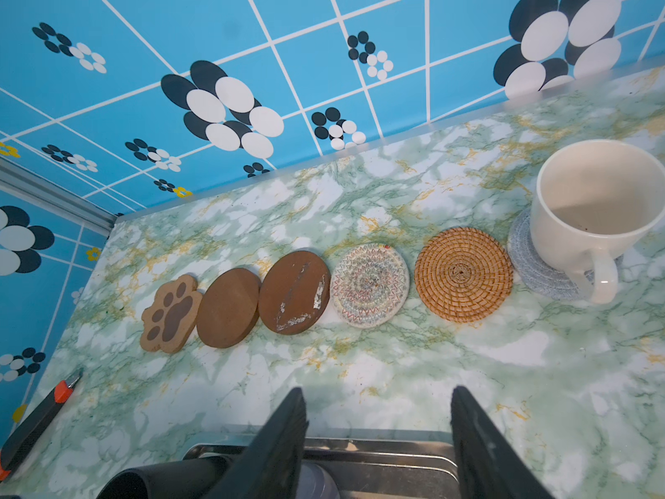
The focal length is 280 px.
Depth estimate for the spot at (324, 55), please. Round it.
Its depth is about 39 cm.

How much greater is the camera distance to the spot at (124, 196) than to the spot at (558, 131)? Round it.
Around 39 cm deeper.

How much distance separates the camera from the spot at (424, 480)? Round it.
Maybe 25 cm.

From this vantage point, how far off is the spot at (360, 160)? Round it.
I'd estimate 45 cm.

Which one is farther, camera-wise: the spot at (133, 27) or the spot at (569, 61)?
It would be the spot at (133, 27).

